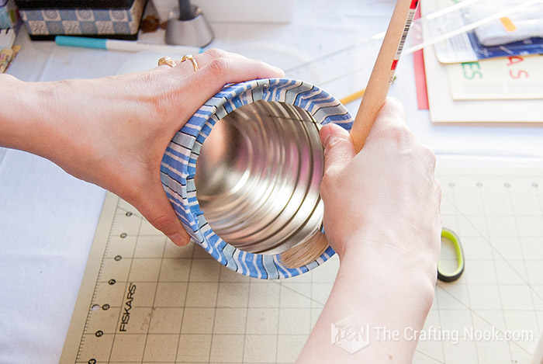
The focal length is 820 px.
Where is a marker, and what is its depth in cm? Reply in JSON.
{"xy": [122, 45], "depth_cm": 63.7}
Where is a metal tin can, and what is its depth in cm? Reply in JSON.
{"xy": [254, 173], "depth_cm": 52.0}
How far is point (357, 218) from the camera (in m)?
0.387
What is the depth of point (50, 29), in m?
0.637
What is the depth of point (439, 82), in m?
0.600
